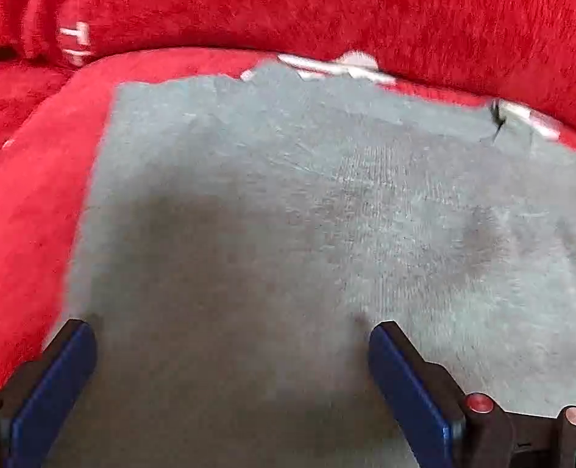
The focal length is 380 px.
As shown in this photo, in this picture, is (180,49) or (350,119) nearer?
(350,119)

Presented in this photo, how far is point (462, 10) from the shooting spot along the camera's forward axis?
0.745 ft

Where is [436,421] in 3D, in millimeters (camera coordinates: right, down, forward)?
(35, 42, 74)

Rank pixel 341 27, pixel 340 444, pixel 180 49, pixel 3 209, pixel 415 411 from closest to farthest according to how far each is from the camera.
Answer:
pixel 415 411 < pixel 340 444 < pixel 3 209 < pixel 341 27 < pixel 180 49

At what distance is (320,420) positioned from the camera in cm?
10.9

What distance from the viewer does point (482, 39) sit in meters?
0.25

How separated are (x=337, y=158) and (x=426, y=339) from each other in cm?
10.4

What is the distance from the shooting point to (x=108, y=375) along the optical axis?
10.6cm

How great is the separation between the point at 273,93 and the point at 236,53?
0.285 ft

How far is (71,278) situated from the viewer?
122 mm

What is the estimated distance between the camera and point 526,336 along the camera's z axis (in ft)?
0.46

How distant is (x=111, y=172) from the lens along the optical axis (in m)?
0.16

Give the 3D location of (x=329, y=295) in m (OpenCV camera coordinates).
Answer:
(0.016, 0.023, 0.138)

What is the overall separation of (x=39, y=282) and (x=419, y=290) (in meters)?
0.16

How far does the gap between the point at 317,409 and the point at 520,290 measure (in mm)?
114

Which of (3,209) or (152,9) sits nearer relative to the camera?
(3,209)

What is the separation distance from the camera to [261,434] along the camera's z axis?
4.10 inches

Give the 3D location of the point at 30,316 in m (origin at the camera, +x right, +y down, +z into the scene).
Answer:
(-0.108, 0.037, 0.130)

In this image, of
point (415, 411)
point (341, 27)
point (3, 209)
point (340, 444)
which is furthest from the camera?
point (341, 27)

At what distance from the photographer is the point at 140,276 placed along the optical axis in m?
0.13

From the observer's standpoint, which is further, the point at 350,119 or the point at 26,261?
the point at 350,119

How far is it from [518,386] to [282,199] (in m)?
0.13

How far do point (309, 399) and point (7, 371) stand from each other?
119 mm
